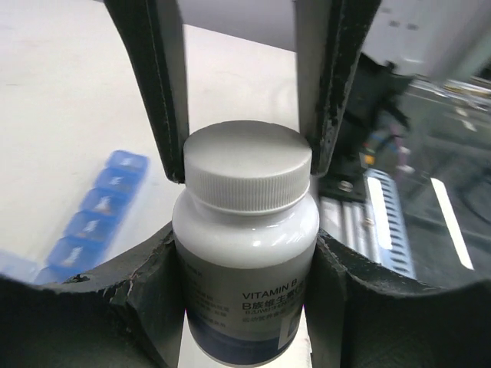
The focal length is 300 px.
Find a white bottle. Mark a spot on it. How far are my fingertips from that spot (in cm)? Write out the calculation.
Where the fingertips would meet: at (246, 223), depth ≈ 14.9 cm
White bottle: at (246, 215), depth ≈ 8.2 cm
Ahead = object depth - fingertip depth = 8.2 - 14.9 = -6.7 cm
Right of the fingertips ≈ 0.0 cm
Down from the fingertips ≈ -1.0 cm
Total distance = √(ahead² + right² + down²) = √((-6.7)² + 0.0² + (-1.0)²) = 6.8 cm
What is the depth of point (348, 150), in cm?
41.2
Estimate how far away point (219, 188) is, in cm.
7.9
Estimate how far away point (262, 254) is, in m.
0.085
